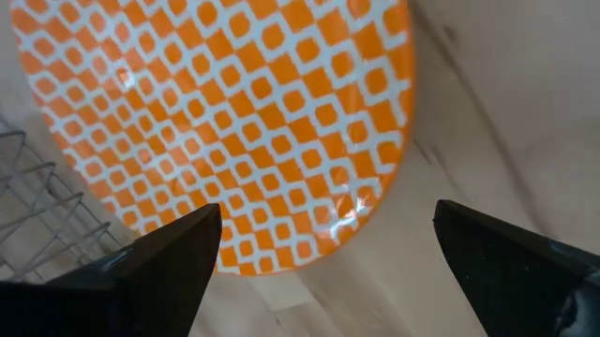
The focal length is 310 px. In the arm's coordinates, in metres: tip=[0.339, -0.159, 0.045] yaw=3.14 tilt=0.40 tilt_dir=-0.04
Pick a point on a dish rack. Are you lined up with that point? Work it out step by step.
Dish rack: pixel (54, 235)
Where the gripper would land: (353, 187)
Offset right in the image ≈ -0.286 m
Offset up in the image ≈ -0.102 m
Image right, in the arm's axes = (cos(yaw), sin(yaw)) = (cos(3.14), sin(3.14)) = (-1.000, 0.002)
Image up, in the arm's axes = (-sin(yaw), cos(yaw)) = (-0.002, -1.000)
Move = offset right × image right + offset up × image up = -0.286 × (-1.000, 0.002) + (-0.102) × (-0.002, -1.000) = (0.286, 0.101) m
Goal = tip + move = (0.339, -0.159) + (0.286, 0.101) = (0.625, -0.058) m
Length of the move = √(0.286² + 0.101²) = 0.303 m
Lined up (within 0.02 m)? 0.303 ≥ 0.02, so no
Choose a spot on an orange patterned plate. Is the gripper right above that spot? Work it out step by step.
Orange patterned plate: pixel (228, 102)
Where the gripper would land: (353, 187)
Offset right in the image ≈ -0.068 m
Offset up in the image ≈ 0.035 m
Image right, in the arm's axes = (cos(yaw), sin(yaw)) = (cos(3.14), sin(3.14)) = (-1.000, 0.002)
Image up, in the arm's axes = (-sin(yaw), cos(yaw)) = (-0.002, -1.000)
Move = offset right × image right + offset up × image up = -0.068 × (-1.000, 0.002) + 0.035 × (-0.002, -1.000) = (0.068, -0.035) m
Goal = tip + move = (0.339, -0.159) + (0.068, -0.035) = (0.407, -0.194) m
Length of the move = √(0.068² + (-0.035)²) = 0.076 m
Lined up (within 0.02 m)? 0.076 ≥ 0.02, so no
